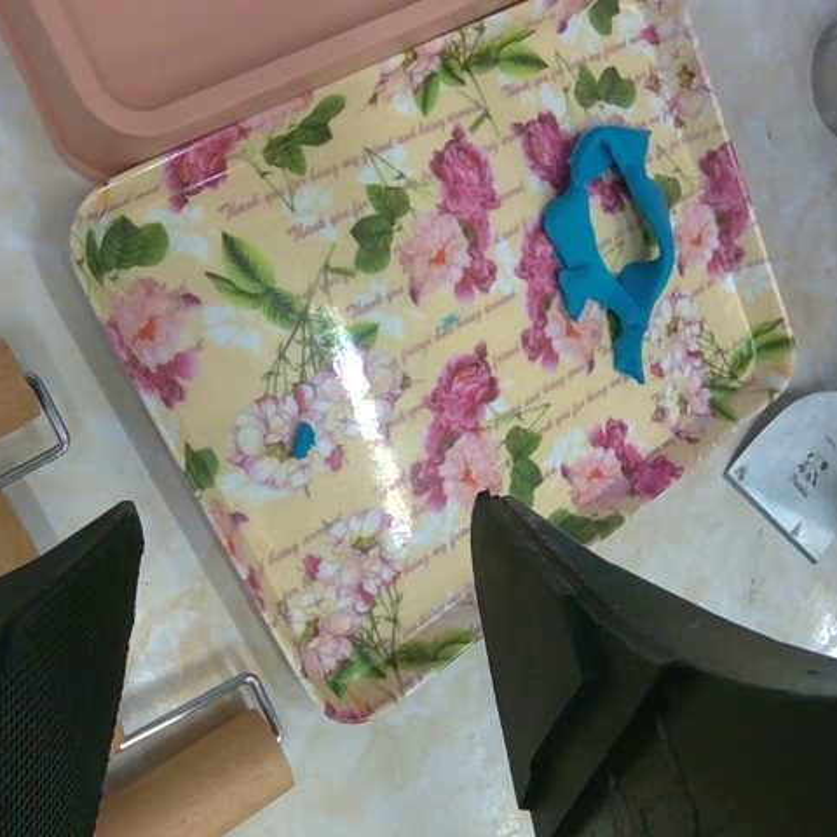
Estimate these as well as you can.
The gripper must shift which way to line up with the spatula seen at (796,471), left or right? right
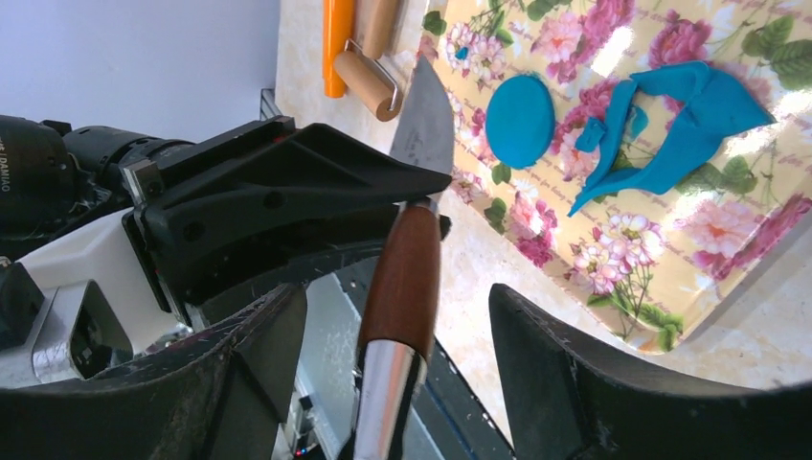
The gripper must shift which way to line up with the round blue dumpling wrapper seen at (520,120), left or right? right
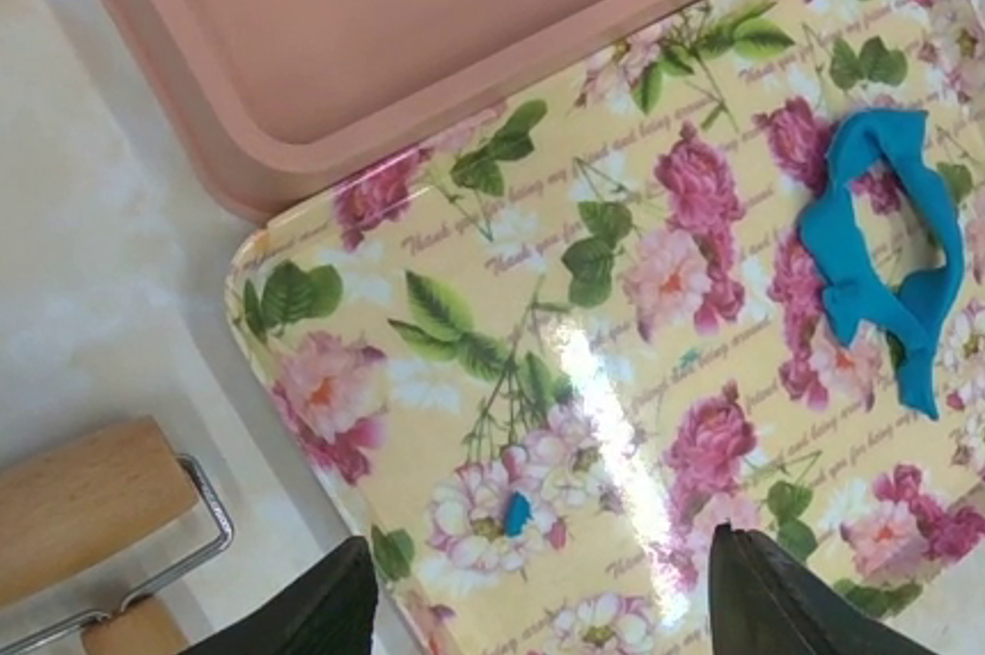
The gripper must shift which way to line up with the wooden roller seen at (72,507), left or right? left
